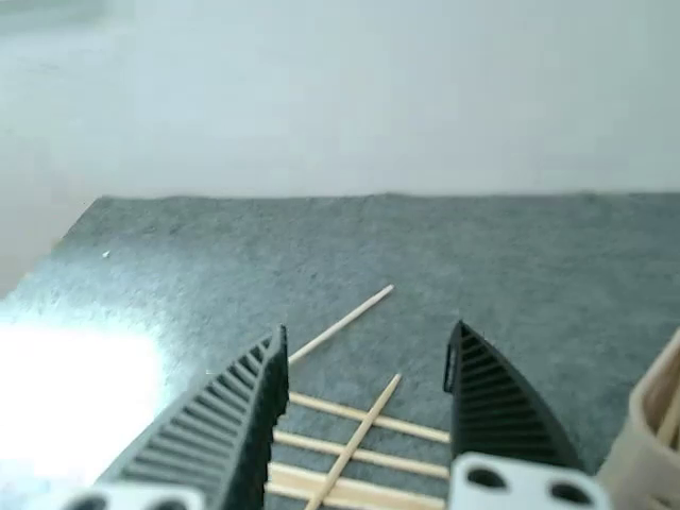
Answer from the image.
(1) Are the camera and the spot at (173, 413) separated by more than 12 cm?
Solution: No.
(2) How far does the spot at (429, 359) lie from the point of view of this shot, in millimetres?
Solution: Somewhere near 355 mm.
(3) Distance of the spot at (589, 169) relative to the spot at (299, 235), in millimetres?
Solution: Looks like 297 mm.
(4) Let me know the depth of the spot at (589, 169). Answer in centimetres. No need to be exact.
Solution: 48 cm.
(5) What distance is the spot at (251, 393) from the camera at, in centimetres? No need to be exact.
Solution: About 10 cm.
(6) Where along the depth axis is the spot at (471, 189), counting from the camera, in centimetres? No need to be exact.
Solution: I'd say 53 cm.
